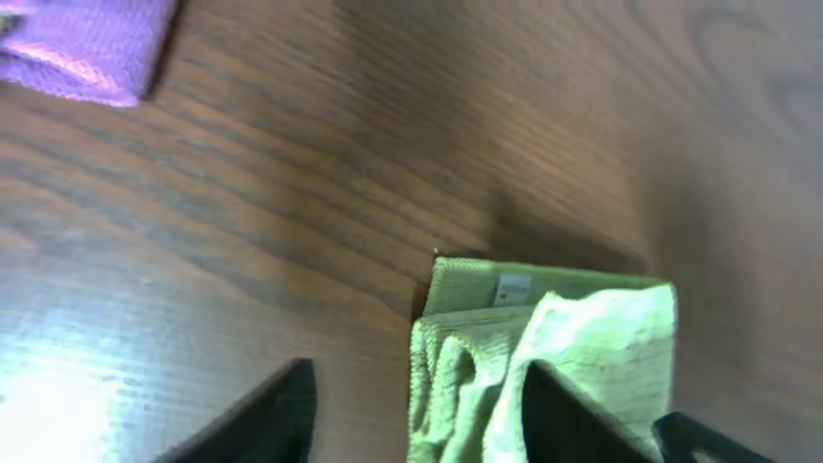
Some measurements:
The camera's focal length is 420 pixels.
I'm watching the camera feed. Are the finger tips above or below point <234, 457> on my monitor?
above
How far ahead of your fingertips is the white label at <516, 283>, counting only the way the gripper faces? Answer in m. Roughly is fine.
0.12 metres
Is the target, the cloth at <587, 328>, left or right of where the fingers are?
right
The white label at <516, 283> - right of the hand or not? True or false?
true
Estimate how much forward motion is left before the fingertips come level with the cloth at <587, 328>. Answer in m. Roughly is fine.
0.08 metres
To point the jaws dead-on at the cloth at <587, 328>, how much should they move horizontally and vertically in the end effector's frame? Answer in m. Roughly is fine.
right: 0.08 metres, down: 0.05 metres
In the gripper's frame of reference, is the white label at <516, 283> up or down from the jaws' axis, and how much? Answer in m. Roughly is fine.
down: 0.05 metres
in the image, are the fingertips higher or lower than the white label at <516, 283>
lower
